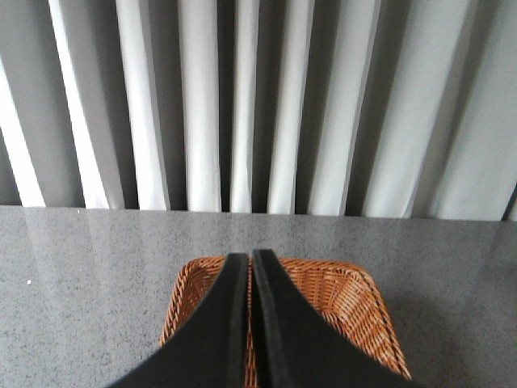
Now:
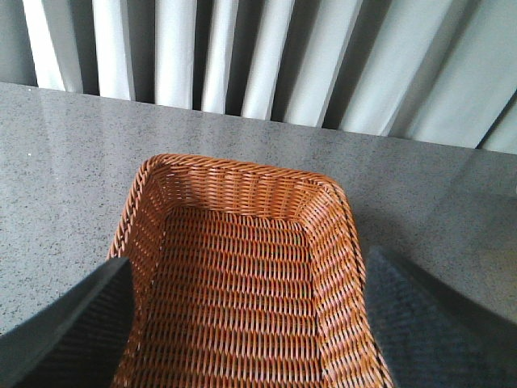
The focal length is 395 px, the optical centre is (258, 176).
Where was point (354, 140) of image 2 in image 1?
[377, 224]
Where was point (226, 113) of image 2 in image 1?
[253, 211]
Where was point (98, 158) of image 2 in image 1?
[140, 267]
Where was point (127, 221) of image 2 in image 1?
[170, 325]
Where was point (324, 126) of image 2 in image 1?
[346, 214]
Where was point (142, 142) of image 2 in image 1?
[179, 247]
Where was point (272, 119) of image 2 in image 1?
[296, 212]
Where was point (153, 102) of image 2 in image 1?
[186, 208]
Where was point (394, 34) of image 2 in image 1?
[397, 126]
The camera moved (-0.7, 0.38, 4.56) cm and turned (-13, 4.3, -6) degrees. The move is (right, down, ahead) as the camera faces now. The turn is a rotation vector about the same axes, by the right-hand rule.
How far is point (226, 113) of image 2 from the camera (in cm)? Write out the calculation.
Same point in image 1: (253, 211)
Lens distortion: small
With the camera's turn undone = (253, 211) rotated by (13, -4.3, 6) degrees = (224, 119)
Parallax in y = 119 − 113 = 6 px, too small to triangulate
Depth by eye ≈ 69.8 cm
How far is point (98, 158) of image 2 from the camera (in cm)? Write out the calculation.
Same point in image 1: (140, 267)
Lens distortion: small
With the camera's turn undone = (140, 267) rotated by (13, -4.3, 6) degrees = (106, 163)
Parallax in x = 106 − 98 = 8 px, too small to triangulate
Depth by eye ≈ 53.9 cm
